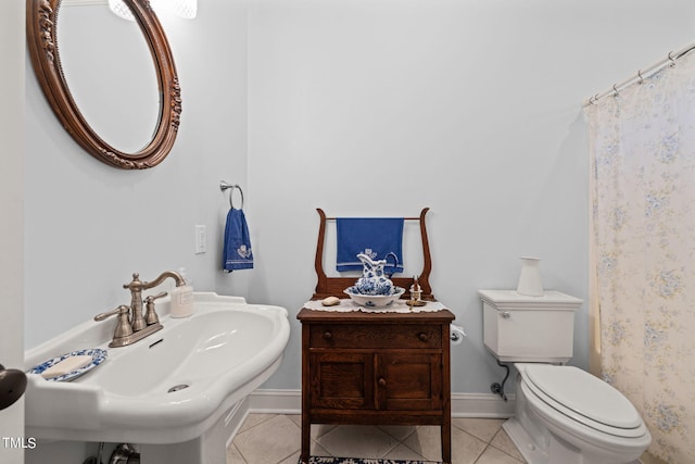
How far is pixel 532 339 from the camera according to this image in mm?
1530

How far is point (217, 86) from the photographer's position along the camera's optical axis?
1525 millimetres

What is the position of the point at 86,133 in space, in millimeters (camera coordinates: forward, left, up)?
(775, 690, 261)

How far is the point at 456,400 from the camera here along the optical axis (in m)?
1.74

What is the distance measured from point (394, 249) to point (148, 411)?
1410mm

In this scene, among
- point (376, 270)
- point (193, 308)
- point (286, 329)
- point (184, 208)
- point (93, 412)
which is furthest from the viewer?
point (376, 270)

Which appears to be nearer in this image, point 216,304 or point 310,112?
point 216,304

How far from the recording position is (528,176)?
5.75ft

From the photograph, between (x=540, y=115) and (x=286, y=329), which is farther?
(x=540, y=115)

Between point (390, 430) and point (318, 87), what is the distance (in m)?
2.02

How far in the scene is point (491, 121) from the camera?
1.76m

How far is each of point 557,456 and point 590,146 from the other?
1.57 meters

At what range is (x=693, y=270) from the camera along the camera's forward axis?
115 centimetres

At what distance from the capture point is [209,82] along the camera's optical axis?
145cm

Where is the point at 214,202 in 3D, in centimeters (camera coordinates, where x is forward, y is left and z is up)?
(149, 67, 15)

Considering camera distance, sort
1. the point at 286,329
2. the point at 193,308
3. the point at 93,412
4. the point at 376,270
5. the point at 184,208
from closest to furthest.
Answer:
the point at 93,412
the point at 286,329
the point at 193,308
the point at 184,208
the point at 376,270

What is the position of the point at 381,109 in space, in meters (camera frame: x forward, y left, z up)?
(1.79, -0.21, 0.75)

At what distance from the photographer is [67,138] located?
751mm

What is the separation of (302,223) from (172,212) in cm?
78

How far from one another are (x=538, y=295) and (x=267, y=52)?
6.96 ft

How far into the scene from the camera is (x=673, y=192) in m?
1.21

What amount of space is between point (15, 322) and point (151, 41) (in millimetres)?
1063

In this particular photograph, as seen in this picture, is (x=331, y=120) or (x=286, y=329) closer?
(x=286, y=329)
